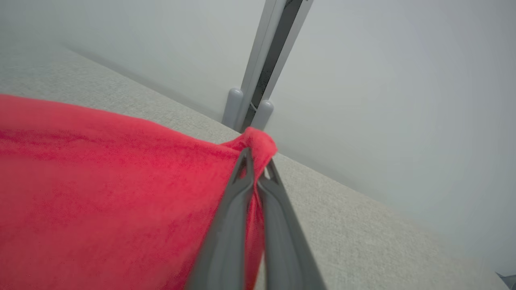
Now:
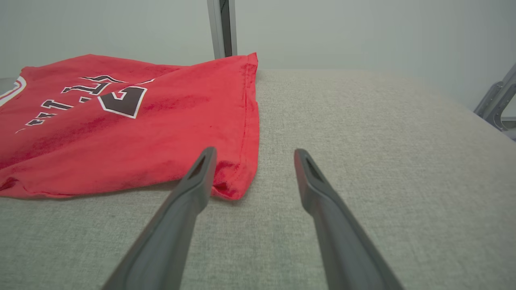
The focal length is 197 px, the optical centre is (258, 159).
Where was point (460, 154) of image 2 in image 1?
out of view
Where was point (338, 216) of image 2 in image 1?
on the gripper
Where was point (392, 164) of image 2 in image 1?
out of view
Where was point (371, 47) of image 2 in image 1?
[473, 152]
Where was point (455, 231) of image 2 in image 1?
out of view
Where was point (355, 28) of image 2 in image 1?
[468, 122]
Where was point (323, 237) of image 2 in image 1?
on the gripper
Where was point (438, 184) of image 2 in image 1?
out of view
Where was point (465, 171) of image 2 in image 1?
out of view
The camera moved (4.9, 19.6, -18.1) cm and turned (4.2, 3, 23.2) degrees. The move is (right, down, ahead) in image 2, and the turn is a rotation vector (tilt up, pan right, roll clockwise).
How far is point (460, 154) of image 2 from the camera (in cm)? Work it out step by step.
Match in image 1: out of view, so can't triangulate
Depth ≈ 19.1 cm
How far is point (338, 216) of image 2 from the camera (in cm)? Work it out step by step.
Match in image 1: it moves with the camera, so can't triangulate
Depth ≈ 7.3 cm
